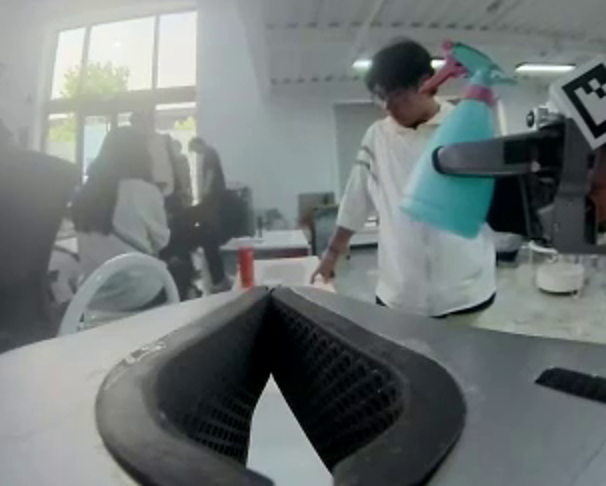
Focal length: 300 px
how far apart the point at (431, 219) and the bottle at (457, 183)
Report lengths in meters.
=> 0.04 m
How far is the bottle at (457, 183) from me, looking through this camera? Report lengths in meters.
=> 0.26 m
Distance of the point at (257, 1) from the lens? Report lengths in meters.
=> 1.79 m
